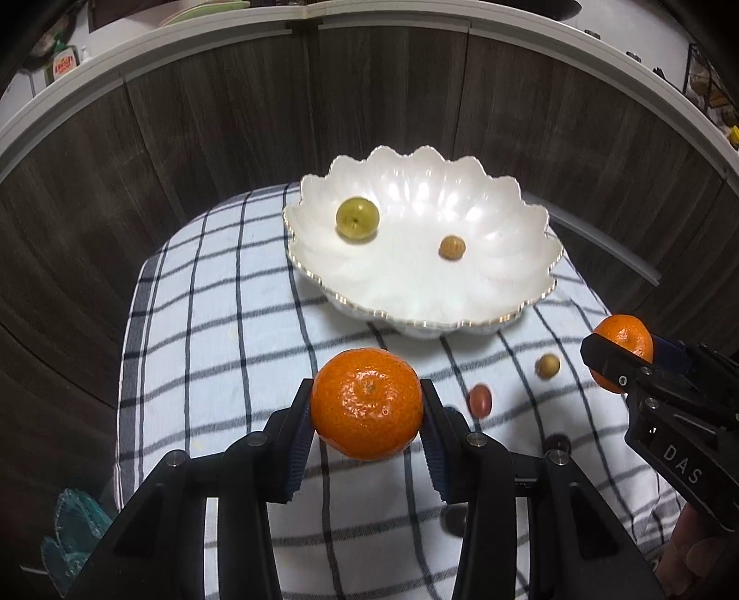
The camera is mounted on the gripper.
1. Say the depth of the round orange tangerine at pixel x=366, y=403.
Approx. 0.088 m.
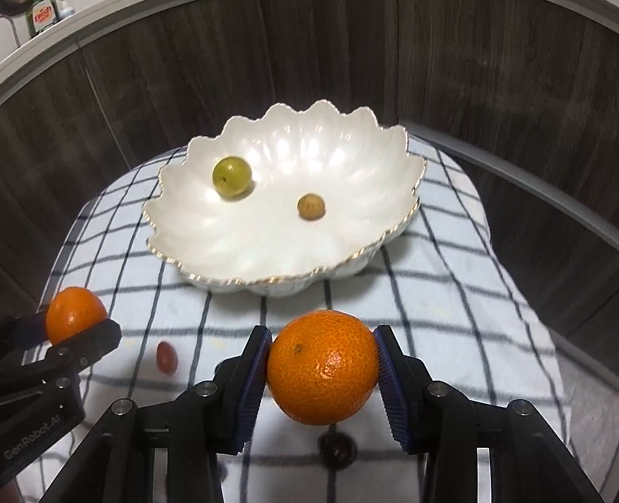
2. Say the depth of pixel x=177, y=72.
Approx. 0.520 m.
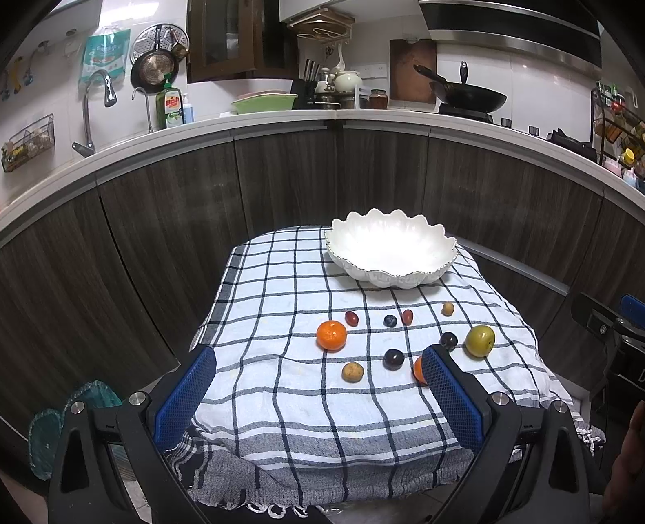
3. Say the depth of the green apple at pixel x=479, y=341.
Approx. 0.295 m.
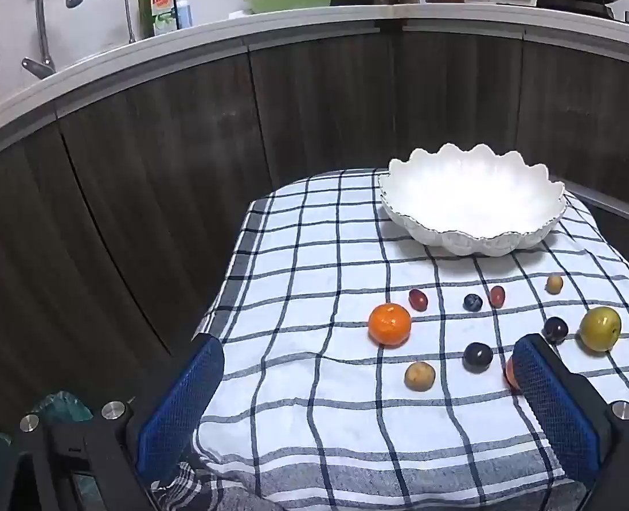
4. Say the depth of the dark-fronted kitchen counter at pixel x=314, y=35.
Approx. 0.689 m.
